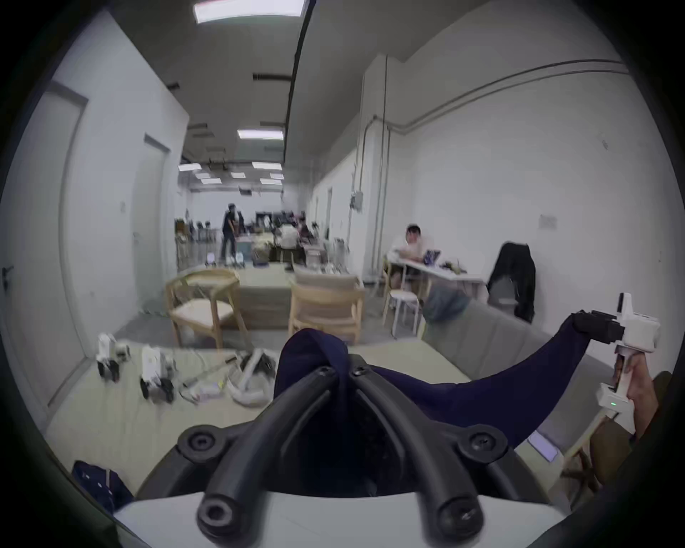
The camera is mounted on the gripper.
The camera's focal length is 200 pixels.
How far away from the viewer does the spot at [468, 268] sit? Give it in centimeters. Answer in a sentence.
The spot at [468, 268] sits 222.5 centimeters from the camera.
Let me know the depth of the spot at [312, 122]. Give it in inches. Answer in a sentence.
Looking through the camera, the spot at [312, 122] is about 236.8 inches away.
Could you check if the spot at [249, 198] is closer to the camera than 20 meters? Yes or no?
yes
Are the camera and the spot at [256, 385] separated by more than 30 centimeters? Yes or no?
yes
